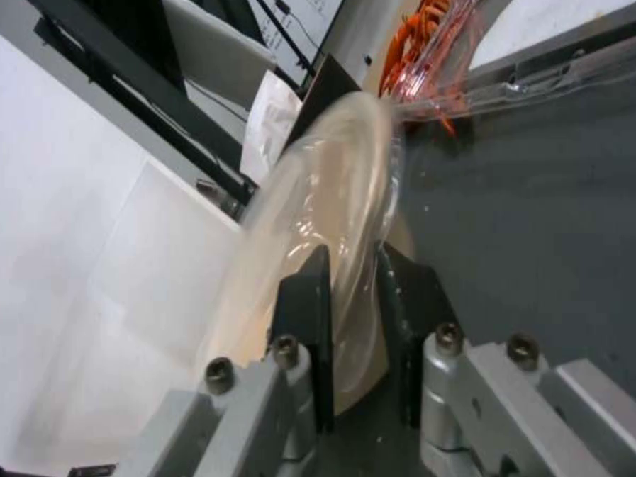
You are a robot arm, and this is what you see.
1. Let me check the distance from pixel 352,371 to pixel 551,237. Use centimetres.
8.5
2. In this picture, how far from the camera is pixel 39,325? Use centimetres.
49.2
3. Pixel 74,23 vs pixel 352,371, which is nearer the lens?
pixel 352,371
4. What's the depth to pixel 528,319? Use centimetres.
11.7
5. Depth to pixel 15,258, please. Use centimetres.
48.3
